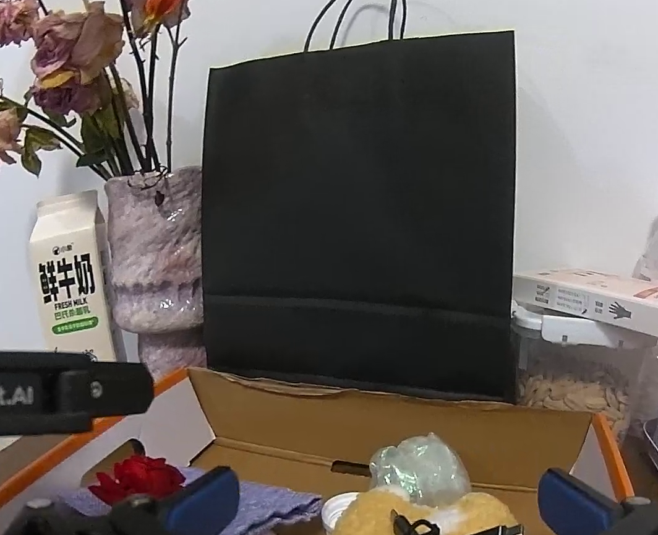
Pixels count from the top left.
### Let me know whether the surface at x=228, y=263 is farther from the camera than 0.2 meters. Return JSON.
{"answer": true}

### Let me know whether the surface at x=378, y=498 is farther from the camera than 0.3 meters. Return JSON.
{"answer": false}

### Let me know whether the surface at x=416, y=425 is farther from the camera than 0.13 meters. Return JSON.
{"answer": true}

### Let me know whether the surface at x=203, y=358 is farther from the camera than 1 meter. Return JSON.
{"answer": false}

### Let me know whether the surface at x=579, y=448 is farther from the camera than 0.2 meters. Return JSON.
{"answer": true}

